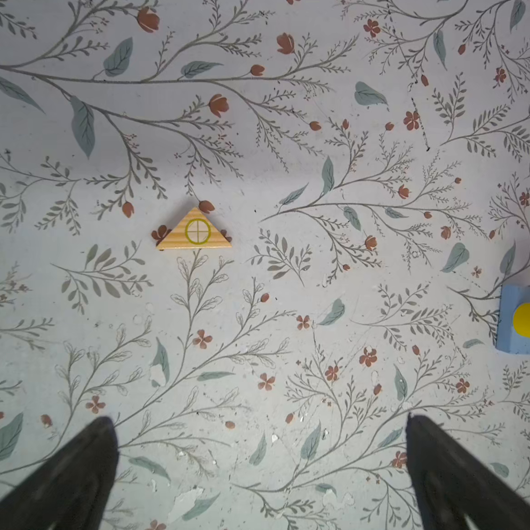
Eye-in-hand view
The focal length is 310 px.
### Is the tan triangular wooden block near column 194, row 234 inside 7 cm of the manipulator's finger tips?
No

